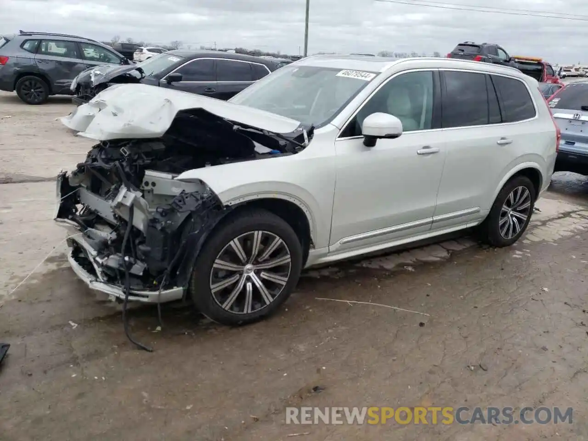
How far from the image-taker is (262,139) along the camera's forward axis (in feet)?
12.2

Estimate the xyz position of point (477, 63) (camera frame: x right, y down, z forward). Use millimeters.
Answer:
(1843, -1576, 5094)

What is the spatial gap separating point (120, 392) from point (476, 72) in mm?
4234

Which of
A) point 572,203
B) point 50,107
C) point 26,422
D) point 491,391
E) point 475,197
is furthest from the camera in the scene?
point 50,107

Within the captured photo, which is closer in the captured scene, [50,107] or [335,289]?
[335,289]

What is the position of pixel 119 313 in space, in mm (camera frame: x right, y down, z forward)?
(-1294, 694, 3764)

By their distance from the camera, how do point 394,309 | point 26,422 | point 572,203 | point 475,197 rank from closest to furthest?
point 26,422
point 394,309
point 475,197
point 572,203

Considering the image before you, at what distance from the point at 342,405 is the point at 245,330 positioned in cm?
97

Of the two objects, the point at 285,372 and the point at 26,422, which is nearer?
the point at 26,422

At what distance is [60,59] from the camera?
1348cm

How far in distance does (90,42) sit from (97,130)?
40.4ft

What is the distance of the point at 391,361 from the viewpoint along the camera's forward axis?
3438mm

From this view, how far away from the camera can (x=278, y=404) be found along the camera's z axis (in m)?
2.96

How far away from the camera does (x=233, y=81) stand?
436 inches

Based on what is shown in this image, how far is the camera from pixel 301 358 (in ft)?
11.2

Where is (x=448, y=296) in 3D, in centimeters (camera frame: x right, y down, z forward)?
(136, 66, 446)

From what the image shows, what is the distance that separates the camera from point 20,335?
3426mm

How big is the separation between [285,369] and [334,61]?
112 inches

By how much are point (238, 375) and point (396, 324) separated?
4.50 ft

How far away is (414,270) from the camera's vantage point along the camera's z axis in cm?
493

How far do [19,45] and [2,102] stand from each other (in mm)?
1843

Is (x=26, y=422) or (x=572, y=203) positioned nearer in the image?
(x=26, y=422)

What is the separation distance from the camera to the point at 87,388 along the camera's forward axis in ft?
9.73
